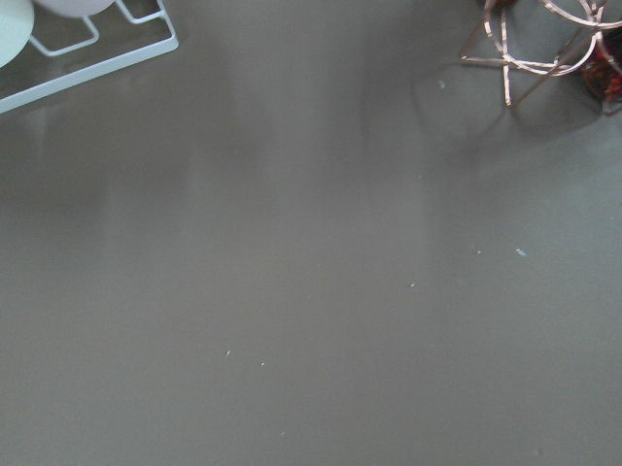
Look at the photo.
Depth to the spot at pixel x=233, y=248, please. [inches]
13.8 inches

Let me check the distance from the spot at pixel x=14, y=206 to the spot at pixel x=330, y=182. [inches]
9.7 inches

Are the camera and the spot at pixel x=461, y=405 separated by more than 9 inches? Answer yes or no.
yes

Is the spot at pixel x=368, y=323 less than 7 inches from the camera? Answer yes or no.
no

What's the straight distance from the spot at pixel x=368, y=323 over to the spot at pixel x=404, y=186 (inches)?
4.5 inches

So how far away from us is the spot at pixel x=330, y=182 in this picture (inches)?
14.4 inches

Work out how far the spot at pixel x=404, y=186 is from the camera's viewpoint. [inches]
14.5 inches

